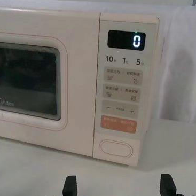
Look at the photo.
<question>length the wide pill-shaped cream button at (116, 148) please
[centimeters]</question>
<answer>5.7</answer>
<question>The wide pill-shaped cream button at (116, 148) — depth? [centimeters]</question>
<answer>35.7</answer>
